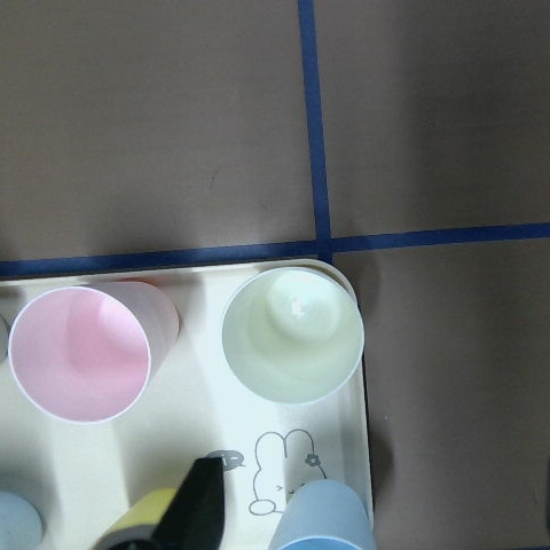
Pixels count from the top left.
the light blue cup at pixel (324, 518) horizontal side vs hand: Left.
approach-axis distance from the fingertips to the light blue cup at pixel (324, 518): 15.3 centimeters.
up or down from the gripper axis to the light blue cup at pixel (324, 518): Down.
